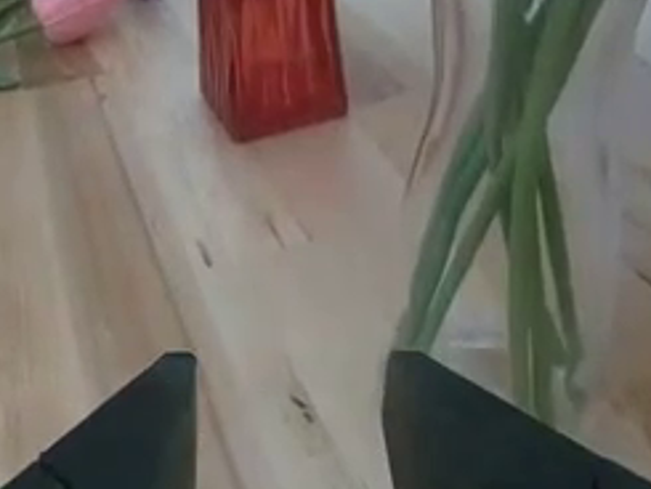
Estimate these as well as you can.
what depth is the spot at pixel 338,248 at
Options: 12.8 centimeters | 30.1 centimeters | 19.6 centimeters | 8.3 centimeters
30.1 centimeters
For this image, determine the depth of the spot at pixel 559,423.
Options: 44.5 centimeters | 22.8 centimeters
22.8 centimeters
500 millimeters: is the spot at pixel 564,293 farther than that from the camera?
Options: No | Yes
No
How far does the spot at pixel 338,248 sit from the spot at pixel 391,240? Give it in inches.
0.7 inches
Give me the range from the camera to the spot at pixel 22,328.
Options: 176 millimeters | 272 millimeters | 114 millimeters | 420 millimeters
272 millimeters
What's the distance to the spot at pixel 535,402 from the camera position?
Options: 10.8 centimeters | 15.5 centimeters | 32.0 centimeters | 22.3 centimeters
22.3 centimeters
